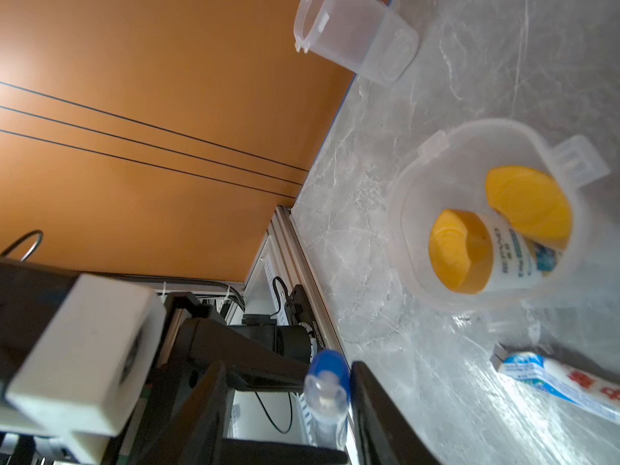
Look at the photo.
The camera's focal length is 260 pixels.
- Work out how far the blue toothbrush located at <326, 386> is from the camera's viewpoint.
(A) 3 inches (B) 5 inches
- (A) 3 inches
- Work out how far point <107, 152> is from the camera's viewpoint.
(A) 36 inches (B) 17 inches
- (B) 17 inches
- Work out how far point <164, 112> is from the camera's viewpoint.
(A) 10 inches (B) 17 inches
- (B) 17 inches
- Work out how far point <251, 270> is from the camera's viewpoint.
(A) 29 inches (B) 117 inches (C) 58 inches (D) 236 inches
- (A) 29 inches
